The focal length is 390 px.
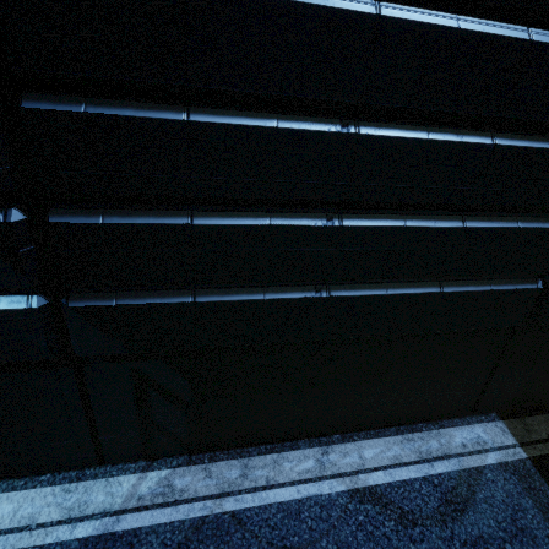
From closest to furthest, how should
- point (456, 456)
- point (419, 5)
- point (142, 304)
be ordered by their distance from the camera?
point (419, 5) < point (142, 304) < point (456, 456)

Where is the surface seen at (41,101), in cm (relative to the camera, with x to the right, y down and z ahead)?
(-174, -132, 311)

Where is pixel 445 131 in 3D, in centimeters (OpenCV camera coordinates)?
(170, -142, 365)

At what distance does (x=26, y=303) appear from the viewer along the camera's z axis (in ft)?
13.4

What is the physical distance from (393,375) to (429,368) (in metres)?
0.59

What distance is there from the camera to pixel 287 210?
4015 mm

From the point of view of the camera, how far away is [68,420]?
5.32 m

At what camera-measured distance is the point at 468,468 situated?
607 centimetres

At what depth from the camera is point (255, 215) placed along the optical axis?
12.8ft

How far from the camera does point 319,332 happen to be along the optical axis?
190 inches

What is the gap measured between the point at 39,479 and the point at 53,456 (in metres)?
0.46

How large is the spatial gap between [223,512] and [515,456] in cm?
472

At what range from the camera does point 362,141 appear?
3544 millimetres

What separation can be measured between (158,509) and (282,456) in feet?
5.85

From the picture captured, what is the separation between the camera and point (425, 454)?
20.5 feet

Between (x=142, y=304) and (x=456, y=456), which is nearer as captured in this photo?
(x=142, y=304)

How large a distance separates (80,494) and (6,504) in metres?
0.83

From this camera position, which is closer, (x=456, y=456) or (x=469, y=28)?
(x=469, y=28)

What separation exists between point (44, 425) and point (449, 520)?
5503 millimetres

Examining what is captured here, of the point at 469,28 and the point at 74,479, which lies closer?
the point at 469,28

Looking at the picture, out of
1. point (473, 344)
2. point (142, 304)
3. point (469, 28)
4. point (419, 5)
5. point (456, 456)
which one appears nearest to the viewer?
point (469, 28)

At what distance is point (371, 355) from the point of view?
555 centimetres

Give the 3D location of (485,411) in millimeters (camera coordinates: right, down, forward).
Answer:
(3864, 2475, 6866)
